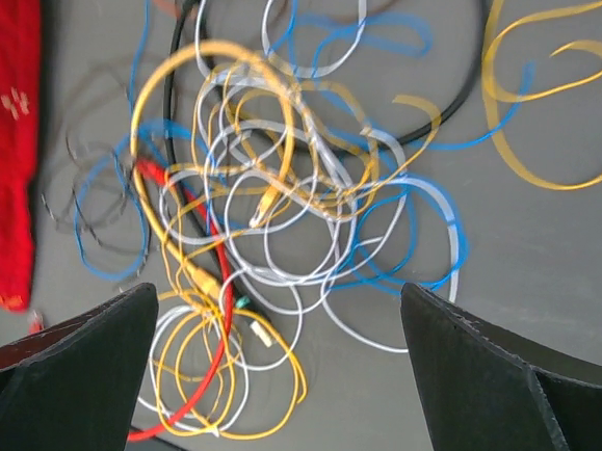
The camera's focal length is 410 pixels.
Operator: Give me the range from the camera to point (28, 374).
Options: 22.7 cm | 15.4 cm | 7.1 cm | 10.4 cm
Robot: 7.1 cm
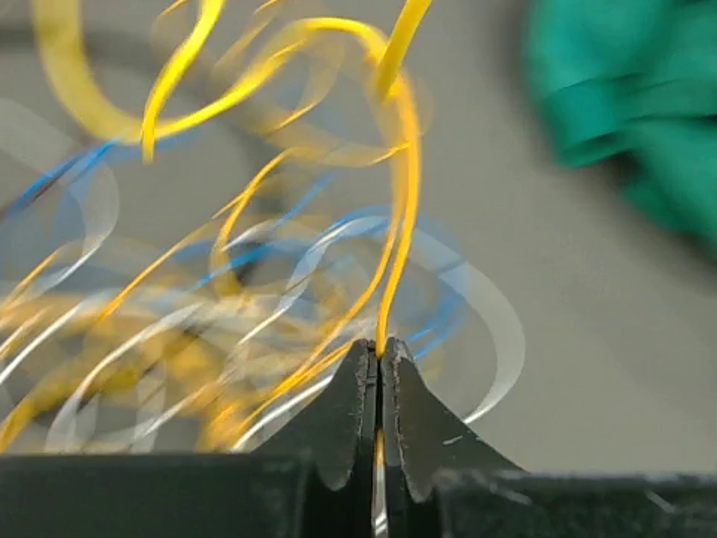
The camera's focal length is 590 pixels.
Operator: Give me the range from the camera to point (237, 345).
Options: 28.2 cm | 58.6 cm
Robot: 28.2 cm
